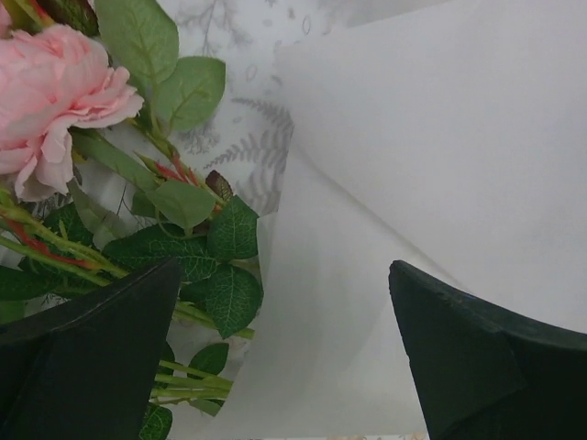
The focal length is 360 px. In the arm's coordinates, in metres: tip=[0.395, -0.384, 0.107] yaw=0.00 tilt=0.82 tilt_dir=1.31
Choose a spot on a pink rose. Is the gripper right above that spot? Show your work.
Pink rose: at (60, 84)
Where the gripper would land: (259, 246)
Gap right in the picture ≈ -0.083 m
Gap up in the picture ≈ 0.071 m
Picture right, in the arm's axes = (cos(yaw), sin(yaw)) = (cos(0.00), sin(0.00)) = (1.000, 0.000)
Picture up, in the arm's axes = (-sin(yaw), cos(yaw)) = (0.000, 1.000)
Move = gap right × picture right + gap up × picture up = -0.083 × (1.000, 0.000) + 0.071 × (0.000, 1.000) = (-0.083, 0.071) m
Target = tip + move = (0.395, -0.384) + (-0.083, 0.071) = (0.312, -0.313) m
Length of the move = √((-0.083)² + 0.071²) = 0.109 m
Lined up (within 0.02 m)? 0.109 ≥ 0.02, so no
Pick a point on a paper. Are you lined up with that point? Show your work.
Paper: at (438, 115)
Where the gripper would land: (259, 246)
Gap right in the picture ≈ 0.131 m
Gap up in the picture ≈ 0.083 m
Picture right, in the arm's axes = (cos(yaw), sin(yaw)) = (cos(0.00), sin(0.00)) = (1.000, 0.000)
Picture up, in the arm's axes = (-sin(yaw), cos(yaw)) = (0.000, 1.000)
Move = gap right × picture right + gap up × picture up = 0.131 × (1.000, 0.000) + 0.083 × (0.000, 1.000) = (0.131, 0.083) m
Target = tip + move = (0.395, -0.384) + (0.131, 0.083) = (0.526, -0.301) m
Length of the move = √(0.131² + 0.083²) = 0.155 m
Lined up (within 0.02 m)? 0.155 ≥ 0.02, so no
